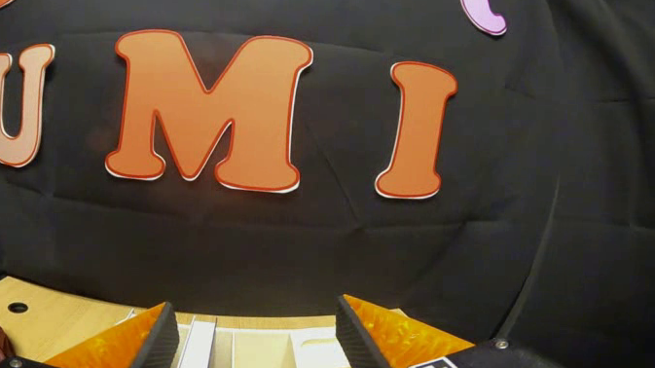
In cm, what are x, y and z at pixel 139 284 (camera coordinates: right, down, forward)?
(-40.2, 26.9, 57.2)

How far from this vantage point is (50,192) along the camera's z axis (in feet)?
1.475

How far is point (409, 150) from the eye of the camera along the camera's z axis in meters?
0.587

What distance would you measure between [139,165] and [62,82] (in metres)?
0.256

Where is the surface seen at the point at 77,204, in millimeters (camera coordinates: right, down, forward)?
(-488, 57, 472)

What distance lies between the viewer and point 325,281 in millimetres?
676

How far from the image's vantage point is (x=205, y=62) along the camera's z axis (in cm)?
46.2

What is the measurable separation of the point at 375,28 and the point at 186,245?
23.81 inches

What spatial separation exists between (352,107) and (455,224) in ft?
1.300

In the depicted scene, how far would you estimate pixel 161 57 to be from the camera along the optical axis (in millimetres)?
440

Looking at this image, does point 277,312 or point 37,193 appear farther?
point 277,312

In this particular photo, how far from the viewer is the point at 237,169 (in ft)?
1.692

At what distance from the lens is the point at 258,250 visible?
593 millimetres

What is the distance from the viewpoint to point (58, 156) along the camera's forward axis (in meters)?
0.433

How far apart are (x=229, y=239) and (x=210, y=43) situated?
41.3 centimetres

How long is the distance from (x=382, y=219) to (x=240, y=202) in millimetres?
282

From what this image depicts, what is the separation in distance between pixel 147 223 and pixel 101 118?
9.69 inches

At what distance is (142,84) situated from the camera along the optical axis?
1.450 feet

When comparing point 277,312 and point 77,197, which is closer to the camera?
point 77,197

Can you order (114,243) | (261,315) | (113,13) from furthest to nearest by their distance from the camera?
(261,315), (114,243), (113,13)

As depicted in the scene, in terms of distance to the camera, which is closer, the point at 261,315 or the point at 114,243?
the point at 114,243

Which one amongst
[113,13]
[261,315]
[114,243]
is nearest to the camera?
[113,13]

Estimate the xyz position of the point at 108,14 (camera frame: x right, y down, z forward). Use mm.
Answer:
(-396, -378, 403)
